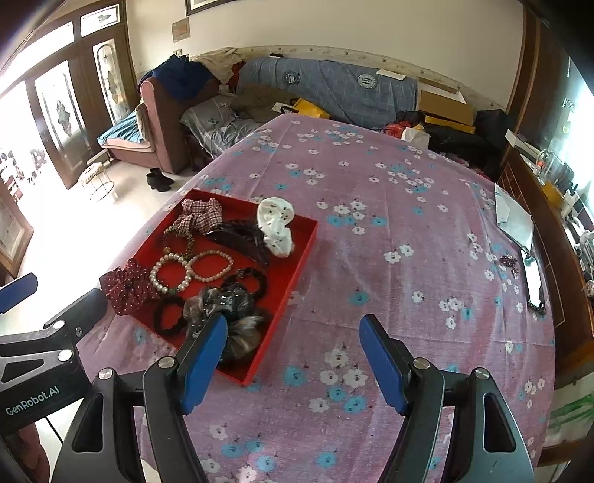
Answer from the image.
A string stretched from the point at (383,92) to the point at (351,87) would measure 22.6 centimeters.
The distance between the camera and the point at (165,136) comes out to 139.0 centimeters.
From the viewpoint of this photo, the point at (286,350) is 25.0 centimeters away.
